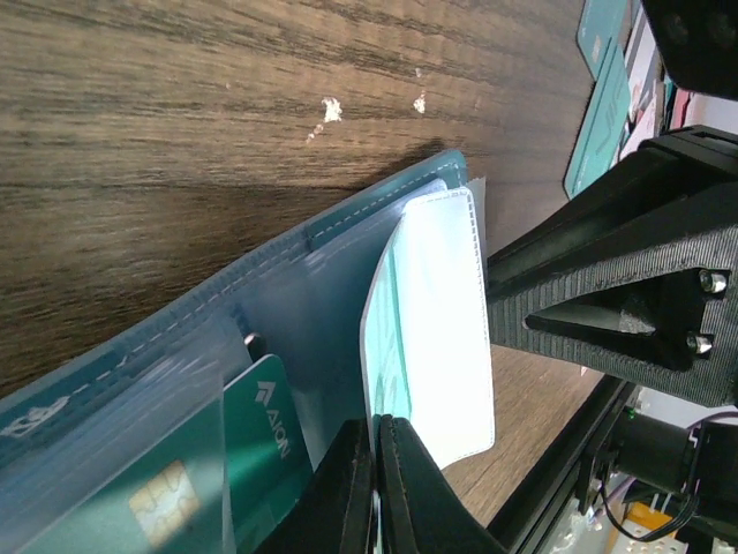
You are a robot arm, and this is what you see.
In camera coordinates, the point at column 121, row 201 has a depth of 3in.
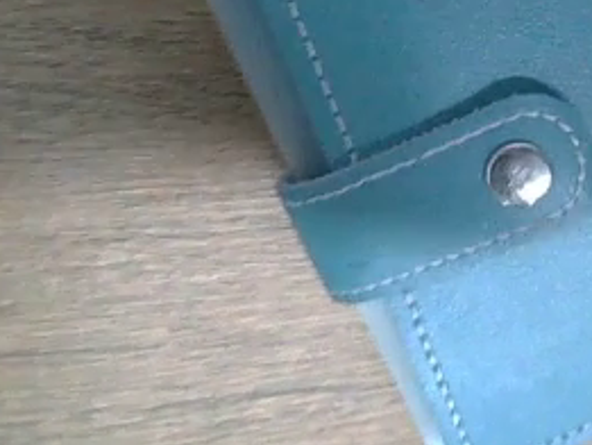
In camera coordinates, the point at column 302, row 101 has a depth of 5in.
